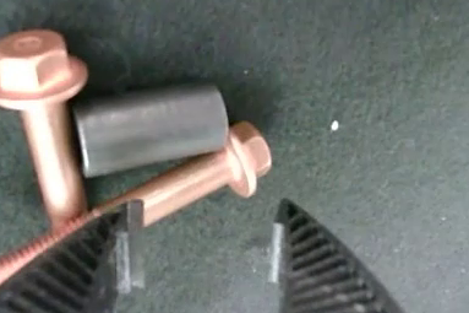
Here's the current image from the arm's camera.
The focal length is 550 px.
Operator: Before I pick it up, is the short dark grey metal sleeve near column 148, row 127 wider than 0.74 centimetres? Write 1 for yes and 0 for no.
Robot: 1
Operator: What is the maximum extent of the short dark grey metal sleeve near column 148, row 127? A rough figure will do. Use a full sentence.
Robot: At its longest, the short dark grey metal sleeve near column 148, row 127 measures roughly 4 centimetres.
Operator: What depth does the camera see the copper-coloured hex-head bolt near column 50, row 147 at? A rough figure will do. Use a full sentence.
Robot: The copper-coloured hex-head bolt near column 50, row 147 has a depth from the camera of 13 centimetres.
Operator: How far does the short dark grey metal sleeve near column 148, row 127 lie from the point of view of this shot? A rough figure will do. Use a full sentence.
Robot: The short dark grey metal sleeve near column 148, row 127 has a depth from the camera of 14 centimetres.
